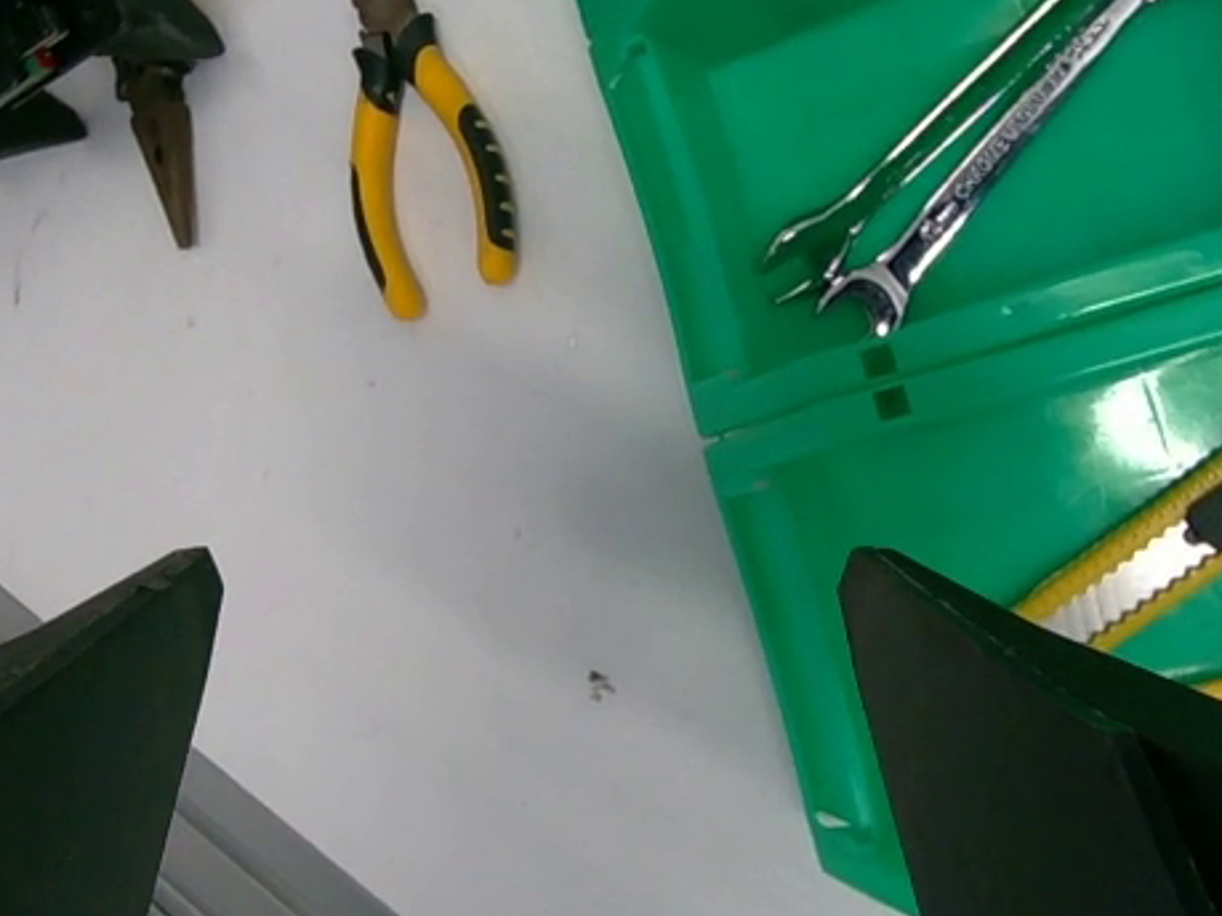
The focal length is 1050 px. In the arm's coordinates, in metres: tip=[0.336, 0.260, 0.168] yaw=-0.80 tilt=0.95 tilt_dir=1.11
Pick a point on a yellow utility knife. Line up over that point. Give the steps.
Yellow utility knife: pixel (1207, 536)
Spot straight below the gripper: (746, 514)
Gap right in the image ≈ 0.108 m
Gap up in the image ≈ -0.006 m
Image right, in the arm's axes = (cos(yaw), sin(yaw)) = (cos(-0.80), sin(-0.80)) = (0.697, -0.717)
Image up, in the arm's axes = (-sin(yaw), cos(yaw)) = (0.717, 0.697)
Move = gap right · image right + gap up · image up = 0.108 · (0.697, -0.717) + (-0.006) · (0.717, 0.697) = (0.071, -0.082) m
New position = tip + move = (0.336, 0.260) + (0.071, -0.082) = (0.407, 0.178) m
Length of the move = √(0.071² + (-0.082)²) = 0.108 m
Lined up to begin with (within 0.02 m)? 0.108 ≥ 0.02, so no
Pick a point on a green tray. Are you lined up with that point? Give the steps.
Green tray: pixel (666, 163)
Spot straight below the gripper: (746, 514)
Gap right in the image ≈ -0.019 m
Gap up in the image ≈ 0.092 m
Image right, in the arm's axes = (cos(yaw), sin(yaw)) = (cos(-0.80), sin(-0.80)) = (0.697, -0.717)
Image up, in the arm's axes = (-sin(yaw), cos(yaw)) = (0.717, 0.697)
Move = gap right · image right + gap up · image up = -0.019 · (0.697, -0.717) + 0.092 · (0.717, 0.697) = (0.053, 0.078) m
New position = tip + move = (0.336, 0.260) + (0.053, 0.078) = (0.389, 0.338) m
Length of the move = √(0.053² + 0.078²) = 0.094 m
Lined up (within 0.02 m)? 0.094 ≥ 0.02, so no
